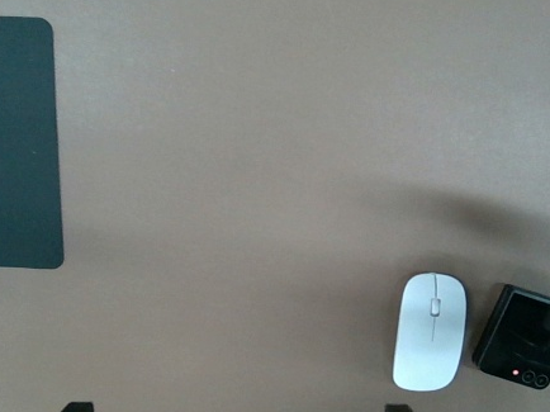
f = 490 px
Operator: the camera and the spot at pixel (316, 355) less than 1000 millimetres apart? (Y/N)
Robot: Y.
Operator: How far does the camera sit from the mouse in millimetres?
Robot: About 418 millimetres.
